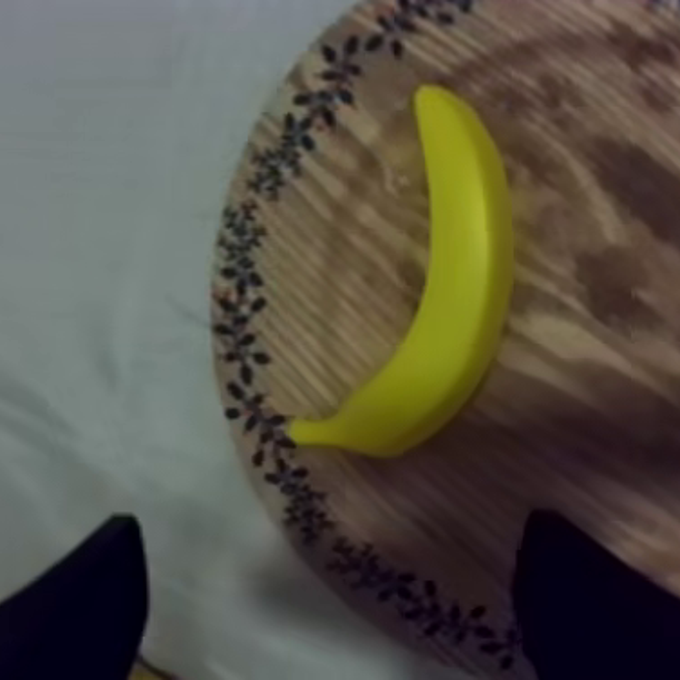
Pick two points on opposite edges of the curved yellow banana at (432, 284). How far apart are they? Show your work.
Physical size ≈ 14.6 cm
Edges: (367, 455), (489, 135)
Apparent size = sqrt((489 - 367)^2 + (455 - 135)^2) = 342 px
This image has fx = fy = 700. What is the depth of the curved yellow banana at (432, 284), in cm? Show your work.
Depth = focal length * physical size / apparent size = 700 * 14.6 / 342 = 29.9 cm
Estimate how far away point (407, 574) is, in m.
0.309
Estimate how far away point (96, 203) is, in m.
0.382
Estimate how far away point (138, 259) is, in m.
0.372
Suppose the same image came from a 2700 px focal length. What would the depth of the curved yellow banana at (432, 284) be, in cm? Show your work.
Depth = focal length * physical size / apparent size = 2700 * 14.6 / 342 = 115.3 cm
